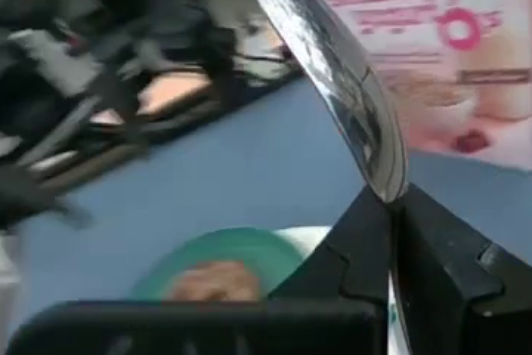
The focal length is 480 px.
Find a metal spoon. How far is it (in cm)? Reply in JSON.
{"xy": [325, 73], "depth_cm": 9.6}
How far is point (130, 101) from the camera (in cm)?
38.8
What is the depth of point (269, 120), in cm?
66.4
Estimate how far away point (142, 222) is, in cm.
60.4
